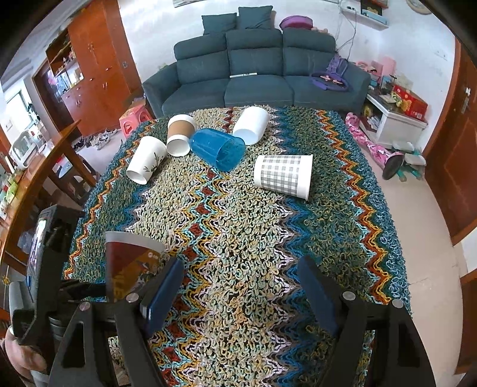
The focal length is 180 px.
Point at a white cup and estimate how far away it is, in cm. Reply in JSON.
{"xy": [250, 125], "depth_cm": 33.9}
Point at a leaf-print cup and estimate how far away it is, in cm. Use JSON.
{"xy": [146, 160], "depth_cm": 31.6}
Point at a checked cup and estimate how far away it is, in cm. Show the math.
Position in the image: (283, 176)
Endpoints: (281, 193), (283, 154)
Size in pixels = √((283 − 281)² + (193 − 154)²) = 39 px
Real size ≈ 5.7 cm
Depth = focal length × real size / size in pixels = 180 × 5.7 / 39 = 26.3 cm
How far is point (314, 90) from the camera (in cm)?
116.7
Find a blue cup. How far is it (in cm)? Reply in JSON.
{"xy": [217, 147], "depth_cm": 29.2}
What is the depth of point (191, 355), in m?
0.17
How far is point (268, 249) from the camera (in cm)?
24.4
